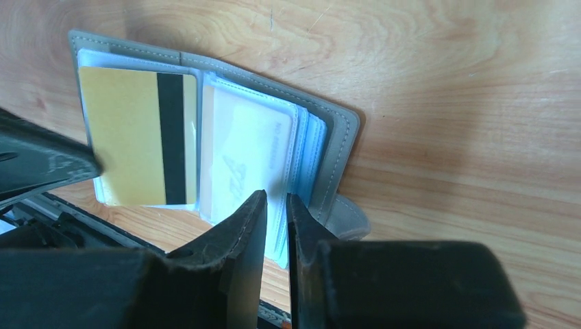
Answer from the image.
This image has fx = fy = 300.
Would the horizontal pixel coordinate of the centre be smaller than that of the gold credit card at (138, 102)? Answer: no
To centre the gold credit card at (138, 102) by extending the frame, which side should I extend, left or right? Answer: left
